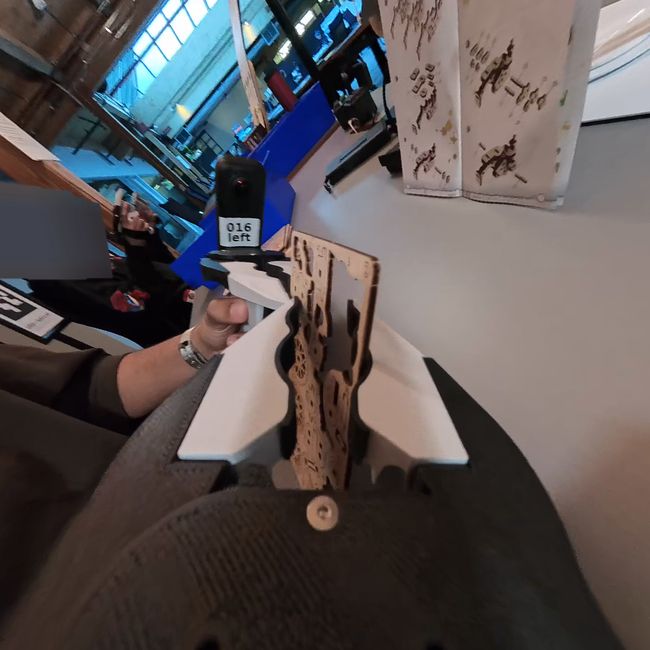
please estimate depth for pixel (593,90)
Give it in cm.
Pixel (593,90) sits about 22.0 centimeters away.
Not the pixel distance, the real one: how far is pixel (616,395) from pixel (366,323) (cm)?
The distance is about 11.7 centimeters.
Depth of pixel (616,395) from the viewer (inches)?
That's 4.6 inches.
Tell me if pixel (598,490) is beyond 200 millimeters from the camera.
no
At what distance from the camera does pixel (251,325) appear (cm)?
Depth: 21.2 centimeters.
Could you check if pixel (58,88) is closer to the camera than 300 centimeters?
no
